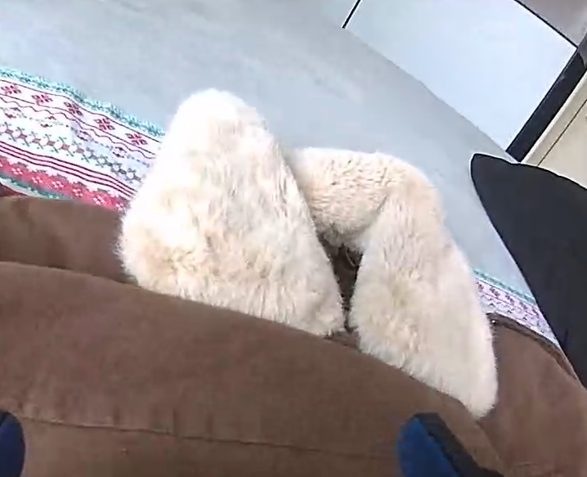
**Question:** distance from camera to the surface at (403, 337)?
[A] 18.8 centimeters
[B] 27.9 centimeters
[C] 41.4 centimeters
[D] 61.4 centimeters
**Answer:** [B] 27.9 centimeters

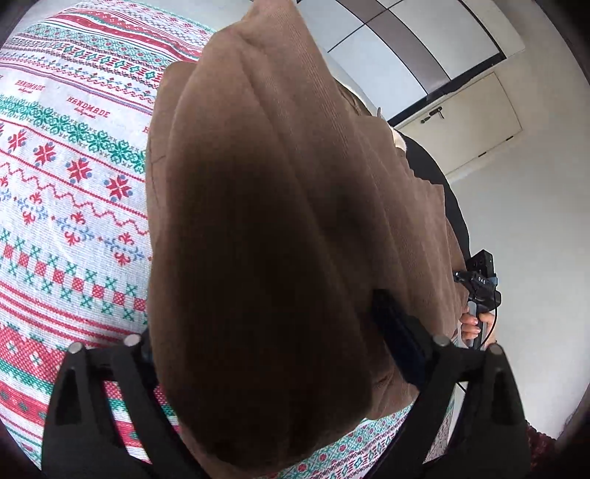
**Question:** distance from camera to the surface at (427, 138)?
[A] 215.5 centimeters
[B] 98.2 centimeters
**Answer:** [A] 215.5 centimeters

